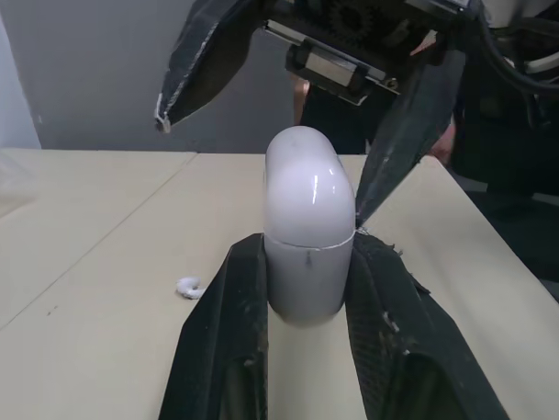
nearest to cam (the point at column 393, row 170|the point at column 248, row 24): point at column 393, row 170
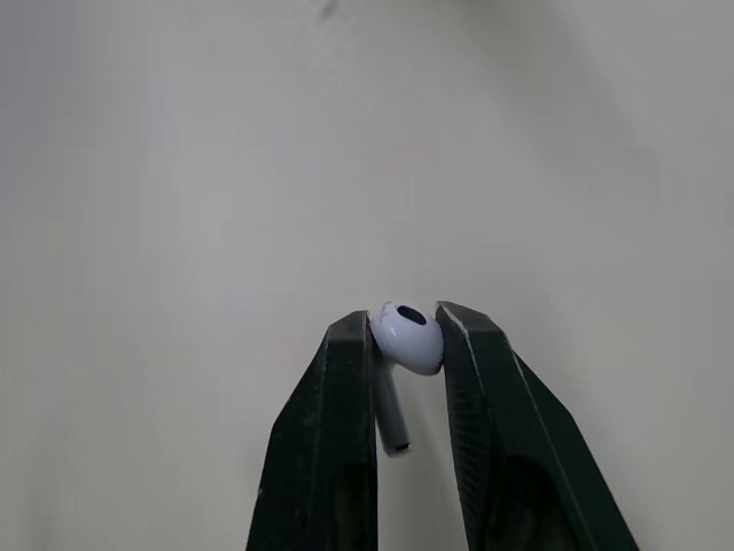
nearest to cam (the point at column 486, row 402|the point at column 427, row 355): point at column 486, row 402
